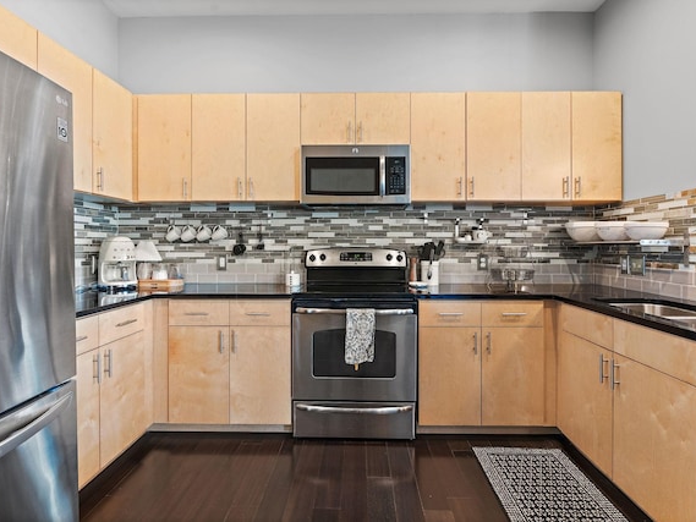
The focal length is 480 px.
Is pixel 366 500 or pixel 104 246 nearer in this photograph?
pixel 366 500

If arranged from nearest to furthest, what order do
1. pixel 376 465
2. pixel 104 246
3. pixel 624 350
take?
pixel 624 350
pixel 376 465
pixel 104 246

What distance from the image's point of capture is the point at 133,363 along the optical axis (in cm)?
266

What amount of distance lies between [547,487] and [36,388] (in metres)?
2.12

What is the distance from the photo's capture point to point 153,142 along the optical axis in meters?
3.14

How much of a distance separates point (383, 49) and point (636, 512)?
306 cm

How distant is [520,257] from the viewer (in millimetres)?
3413

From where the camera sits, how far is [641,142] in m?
2.80

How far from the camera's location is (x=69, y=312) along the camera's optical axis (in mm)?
1503

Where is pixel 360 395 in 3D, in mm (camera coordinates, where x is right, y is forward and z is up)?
(72, 2819, -784)

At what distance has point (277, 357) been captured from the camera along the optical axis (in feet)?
9.38

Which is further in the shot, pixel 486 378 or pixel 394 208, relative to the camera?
pixel 394 208

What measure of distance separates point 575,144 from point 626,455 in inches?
74.1

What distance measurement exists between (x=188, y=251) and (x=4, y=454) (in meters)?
2.36

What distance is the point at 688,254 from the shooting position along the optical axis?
7.80ft

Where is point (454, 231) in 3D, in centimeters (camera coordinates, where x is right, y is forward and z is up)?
(76, 342, 21)

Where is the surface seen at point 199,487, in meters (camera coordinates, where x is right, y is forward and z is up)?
(-0.70, 2.30, -1.07)

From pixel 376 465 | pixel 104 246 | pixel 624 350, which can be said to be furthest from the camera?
pixel 104 246

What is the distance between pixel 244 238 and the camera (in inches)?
137

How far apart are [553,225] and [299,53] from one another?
2175 millimetres

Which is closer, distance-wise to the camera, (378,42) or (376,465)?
(376,465)

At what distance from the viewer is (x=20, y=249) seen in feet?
4.16

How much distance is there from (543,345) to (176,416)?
2203mm
